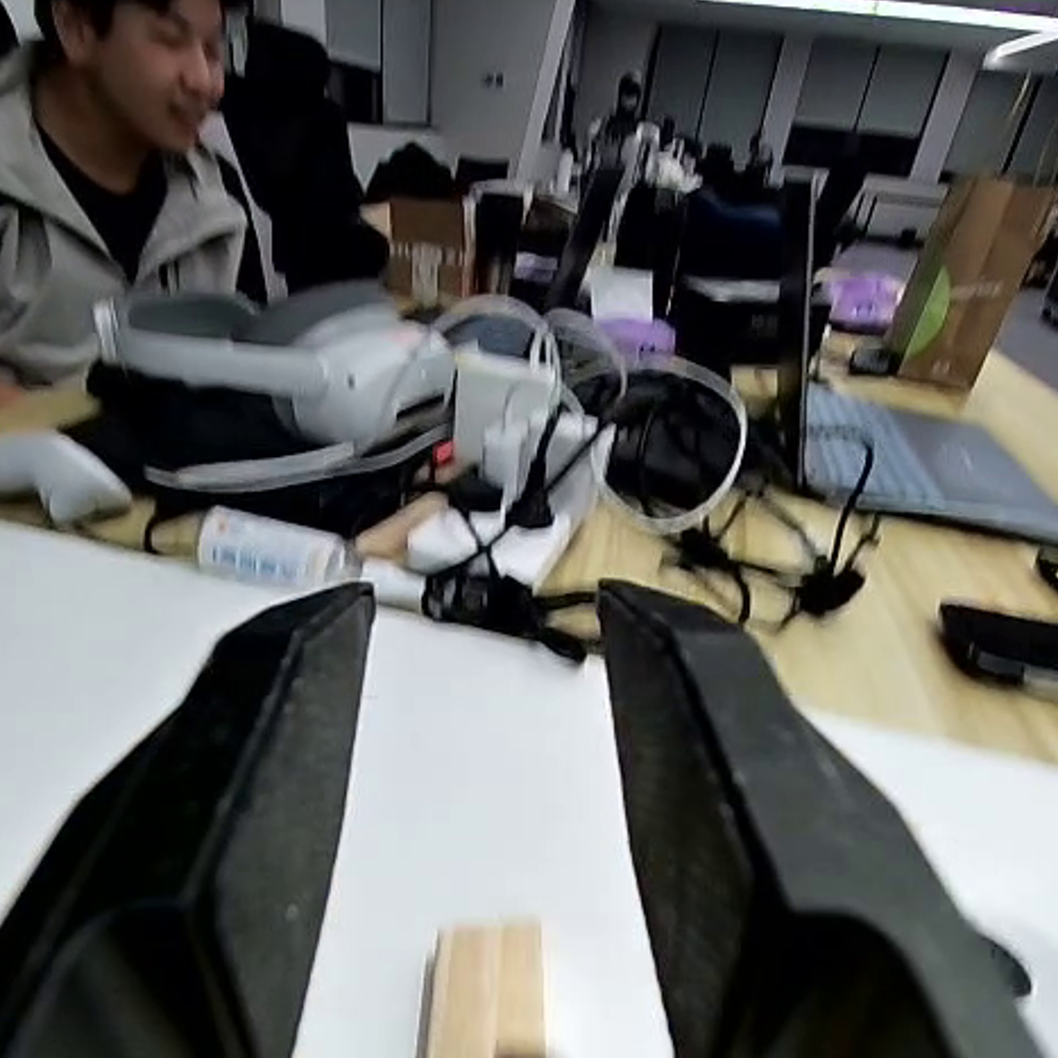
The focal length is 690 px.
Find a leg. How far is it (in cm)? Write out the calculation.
Pixel: (488, 991)
Endpoints: (427, 988), (544, 988)
Size in the image = 544 - 427 = 117 px
Real size ≈ 3.8 cm
Depth = focal length · real size / size in the image = 690 · 3.8 / 117 = 22.4 cm
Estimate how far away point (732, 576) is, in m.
0.495
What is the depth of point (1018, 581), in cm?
53.1
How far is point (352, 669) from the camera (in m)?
0.090
